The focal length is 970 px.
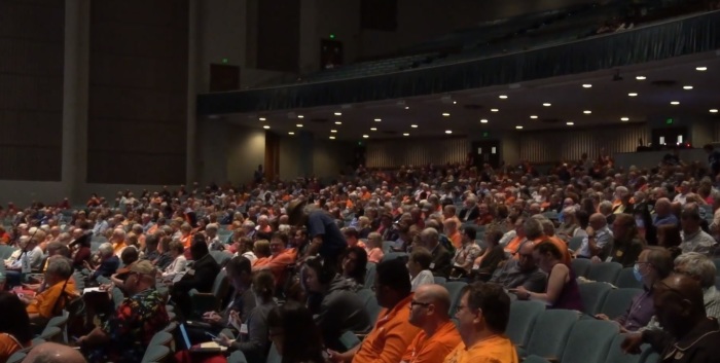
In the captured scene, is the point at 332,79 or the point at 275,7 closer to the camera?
the point at 332,79

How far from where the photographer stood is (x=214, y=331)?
23.3 ft

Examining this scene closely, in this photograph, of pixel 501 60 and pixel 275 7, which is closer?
pixel 501 60

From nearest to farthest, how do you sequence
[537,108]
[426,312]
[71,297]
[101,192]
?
[426,312]
[71,297]
[537,108]
[101,192]

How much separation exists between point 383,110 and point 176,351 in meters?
18.7

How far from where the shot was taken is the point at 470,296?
3.67 metres

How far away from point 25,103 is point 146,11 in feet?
13.8

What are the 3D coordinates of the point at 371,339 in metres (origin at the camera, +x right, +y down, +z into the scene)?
(0.06, 0.79, 4.84)

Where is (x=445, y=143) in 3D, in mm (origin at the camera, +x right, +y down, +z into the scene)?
(2727, -1208, 30703)

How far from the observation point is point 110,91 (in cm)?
2688

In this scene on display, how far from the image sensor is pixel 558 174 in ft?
62.8

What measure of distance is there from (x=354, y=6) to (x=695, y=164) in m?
17.3

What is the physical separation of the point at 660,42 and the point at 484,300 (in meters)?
12.8

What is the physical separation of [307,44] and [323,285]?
24.3 m

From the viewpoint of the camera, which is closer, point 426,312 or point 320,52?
point 426,312

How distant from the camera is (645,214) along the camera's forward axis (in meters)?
8.47

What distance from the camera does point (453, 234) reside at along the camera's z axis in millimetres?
10430

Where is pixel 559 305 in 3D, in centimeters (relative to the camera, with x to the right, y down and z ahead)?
(123, 77, 598)

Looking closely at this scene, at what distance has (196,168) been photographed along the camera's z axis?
2847 cm

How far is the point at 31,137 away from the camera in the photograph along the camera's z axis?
84.8 feet

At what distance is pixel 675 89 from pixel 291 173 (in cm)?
1424

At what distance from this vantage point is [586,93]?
19828mm

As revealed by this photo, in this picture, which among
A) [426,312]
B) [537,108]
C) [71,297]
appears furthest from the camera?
[537,108]
